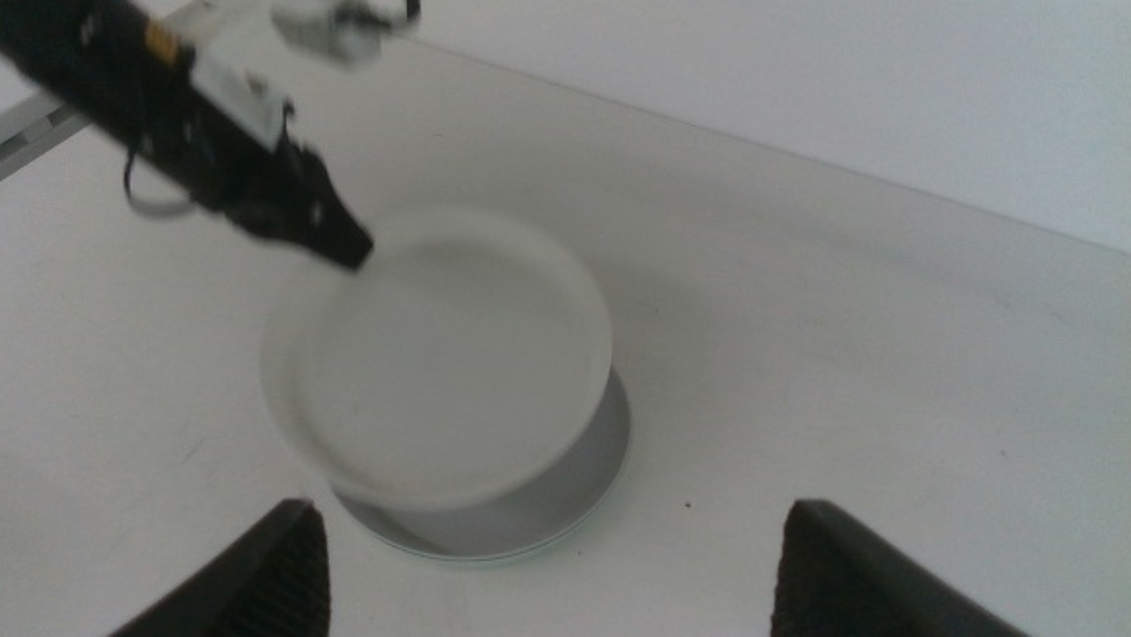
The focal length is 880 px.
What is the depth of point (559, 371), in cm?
48.1
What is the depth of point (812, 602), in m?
0.10
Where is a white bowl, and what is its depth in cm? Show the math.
Pixel: (450, 363)
Edge pixels: (299, 451), (583, 267)
Span in pixels = √((583 − 299)² + (451 − 267)²) = 338 px
Actual span ≈ 18.9 cm
Depth = focal length × actual span ÷ span in pixels = 880 × 18.9 ÷ 338 = 49.2 cm
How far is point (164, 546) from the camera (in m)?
0.51
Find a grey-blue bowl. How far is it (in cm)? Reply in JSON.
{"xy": [596, 458], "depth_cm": 51.6}
